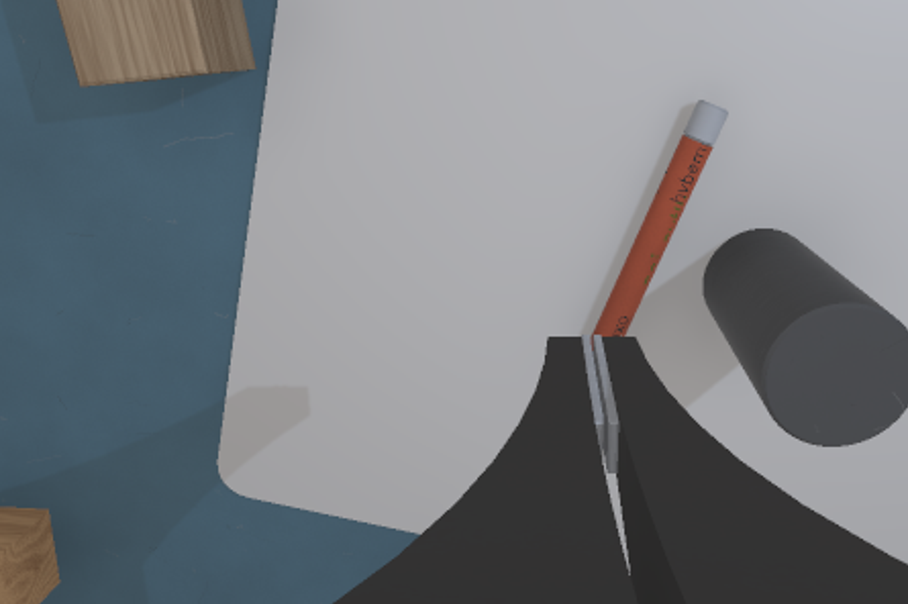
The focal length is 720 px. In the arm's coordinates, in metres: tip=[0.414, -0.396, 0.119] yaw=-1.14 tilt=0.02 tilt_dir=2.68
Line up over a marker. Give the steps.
Marker: at (662, 219)
Going straight down, the gripper lands at: (574, 220)
Error right in the image ≈ 0.030 m
Error up in the image ≈ 0.003 m
Image right, in the arm's axes = (cos(yaw), sin(yaw)) = (cos(-1.14), sin(-1.14)) = (0.418, -0.909)
Image up, in the arm's axes = (-sin(yaw), cos(yaw)) = (0.909, 0.418)
Move = error right × image right + error up × image up = 0.030 × (0.418, -0.909) + 0.003 × (0.909, 0.418) = (0.015, -0.026) m
Goal = tip + move = (0.414, -0.396) + (0.015, -0.026) = (0.429, -0.422) m
Distance to move = √(0.015² + (-0.026)²) = 0.030 m
Lined up before moving (within 0.02 m)? 0.030 ≥ 0.02, so no
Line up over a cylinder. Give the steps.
Cylinder: at (811, 339)
Going straight down, the gripper lands at: (574, 220)
Error right in the image ≈ 0.059 m
Error up in the image ≈ -0.012 m
Image right, in the arm's axes = (cos(yaw), sin(yaw)) = (cos(-1.14), sin(-1.14)) = (0.418, -0.909)
Image up, in the arm's axes = (-sin(yaw), cos(yaw)) = (0.909, 0.418)
Move = error right × image right + error up × image up = 0.059 × (0.418, -0.909) + (-0.012) × (0.909, 0.418) = (0.014, -0.059) m
Goal = tip + move = (0.414, -0.396) + (0.014, -0.059) = (0.428, -0.455) m
Distance to move = √(0.014² + (-0.059)²) = 0.061 m
Lined up before moving (within 0.02 m)? 0.061 ≥ 0.02, so no
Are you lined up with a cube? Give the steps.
Cube: at (149, 9)
Going straight down, the gripper lands at: (574, 220)
Error right in the image ≈ -0.124 m
Error up in the image ≈ 0.069 m
Image right, in the arm's axes = (cos(yaw), sin(yaw)) = (cos(-1.14), sin(-1.14)) = (0.418, -0.909)
Image up, in the arm's axes = (-sin(yaw), cos(yaw)) = (0.909, 0.418)
Move = error right × image right + error up × image up = -0.124 × (0.418, -0.909) + 0.069 × (0.909, 0.418) = (0.011, 0.142) m
Goal = tip + move = (0.414, -0.396) + (0.011, 0.142) = (0.425, -0.254) m
Distance to move = √(0.011² + 0.142²) = 0.142 m
Lined up (within 0.02 m)? 0.142 ≥ 0.02, so no
